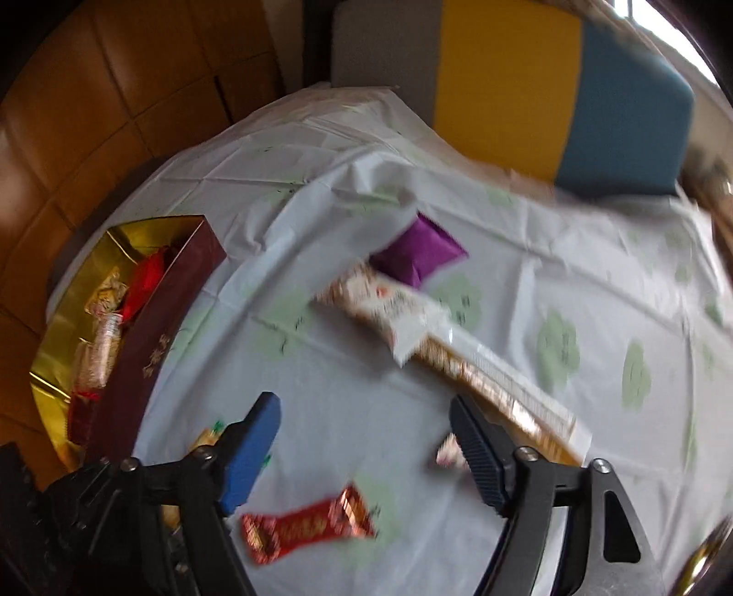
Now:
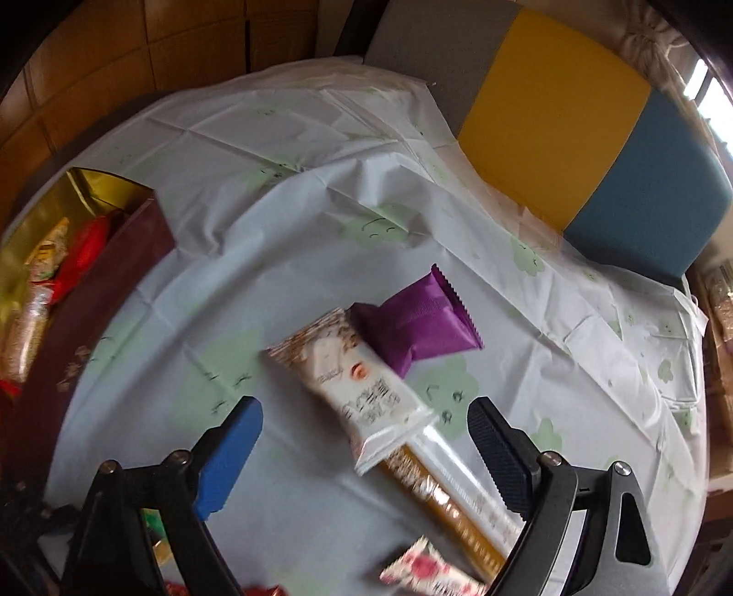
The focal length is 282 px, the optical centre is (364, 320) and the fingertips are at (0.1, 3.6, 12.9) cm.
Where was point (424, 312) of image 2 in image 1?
[417, 240]
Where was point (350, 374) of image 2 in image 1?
[376, 294]
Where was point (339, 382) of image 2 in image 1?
[369, 299]
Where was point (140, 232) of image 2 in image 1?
[191, 256]
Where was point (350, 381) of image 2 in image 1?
[376, 297]
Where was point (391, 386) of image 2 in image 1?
[408, 295]
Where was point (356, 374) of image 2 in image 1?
[380, 294]
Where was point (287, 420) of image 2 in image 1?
[338, 341]
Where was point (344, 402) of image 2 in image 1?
[375, 309]
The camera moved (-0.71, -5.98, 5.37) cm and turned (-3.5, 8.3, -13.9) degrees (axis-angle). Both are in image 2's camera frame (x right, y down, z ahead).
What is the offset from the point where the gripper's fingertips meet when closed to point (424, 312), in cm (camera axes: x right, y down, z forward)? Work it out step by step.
Same point in image 1: (417, 240)
Lens distortion: small
With the camera's turn undone = (417, 240) rotated by (3.5, -8.3, 13.9) degrees = (396, 233)
Shift in y = 233 - 312 = -79 px
Pixels from centre = 233 - 320 = -87 px
Depth = (focal length * move down - pixels from centre * move ahead) / shift = (282 * (-5.98) - (-87) * 5.37) / (-79) = (-1686.36 - (-467.19)) / (-79) = -1219.17 / (-79) = 15.4 cm
Right of the camera = (x - centre x) * depth / focal length = (424 - 364) * 15.4 / 282 = 3.3 cm
Down from the camera = (y - centre y) * depth / focal length = (312 - 320) * 15.4 / 282 = -0.4 cm
Offset = (right, down, depth) - fingertips = (3.3, -0.4, 15.4) - (0.1, 3.6, 12.9) = (3.2, -4.0, 2.5) cm
Would closing now pinch that exact spot? no
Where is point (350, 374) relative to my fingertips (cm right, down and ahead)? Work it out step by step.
Same point in image 1: (376, 294)
Lens distortion: small
With the camera's turn undone = (376, 294) rotated by (3.5, -8.3, 13.9) degrees = (343, 275)
Shift in y = 275 - 374 = -99 px
Pixels from centre = 275 - 320 = -45 px
Depth = (focal length * move down - pixels from centre * move ahead) / shift = (282 * (-5.98) - (-45) * 5.37) / (-99) = (-1686.36 - (-241.65)) / (-99) = -1444.71 / (-99) = 14.6 cm
Right of the camera = (x - centre x) * depth / focal length = (350 - 364) * 14.6 / 282 = -0.7 cm
Down from the camera = (y - centre y) * depth / focal length = (374 - 320) * 14.6 / 282 = 2.8 cm
Offset = (right, down, depth) - fingertips = (-0.7, 2.8, 14.6) - (0.1, 3.6, 12.9) = (-0.8, -0.8, 1.7) cm
Would closing now pinch that exact spot? no
